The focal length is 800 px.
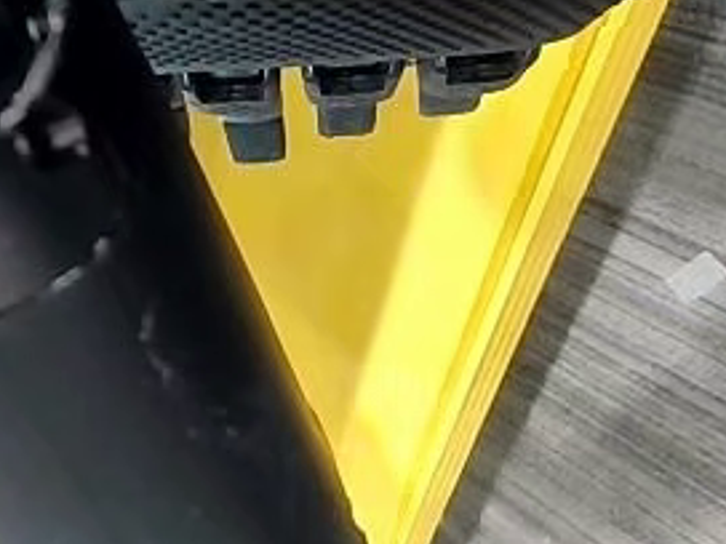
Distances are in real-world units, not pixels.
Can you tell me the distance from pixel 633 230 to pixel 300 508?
68.1 cm

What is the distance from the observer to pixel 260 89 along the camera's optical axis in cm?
11.4

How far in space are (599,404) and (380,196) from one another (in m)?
0.351

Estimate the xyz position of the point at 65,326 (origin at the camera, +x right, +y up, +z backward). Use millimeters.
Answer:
(-21, -4, -55)

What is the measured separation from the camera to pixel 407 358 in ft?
1.733

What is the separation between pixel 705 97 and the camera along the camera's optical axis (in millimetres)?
663

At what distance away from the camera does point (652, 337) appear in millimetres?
715

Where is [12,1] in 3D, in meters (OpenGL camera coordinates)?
(-0.022, 0.017, -0.050)

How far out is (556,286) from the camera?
0.764 m

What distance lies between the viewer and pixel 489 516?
33.66 inches

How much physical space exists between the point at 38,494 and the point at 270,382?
2.2cm

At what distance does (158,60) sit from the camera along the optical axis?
8.3cm

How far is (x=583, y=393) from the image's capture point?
0.764 meters

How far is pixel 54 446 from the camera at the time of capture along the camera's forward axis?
0.192ft

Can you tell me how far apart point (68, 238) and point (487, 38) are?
0.049m

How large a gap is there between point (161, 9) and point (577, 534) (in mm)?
803

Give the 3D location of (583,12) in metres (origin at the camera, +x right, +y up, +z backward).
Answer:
(0.019, 0.023, -0.079)
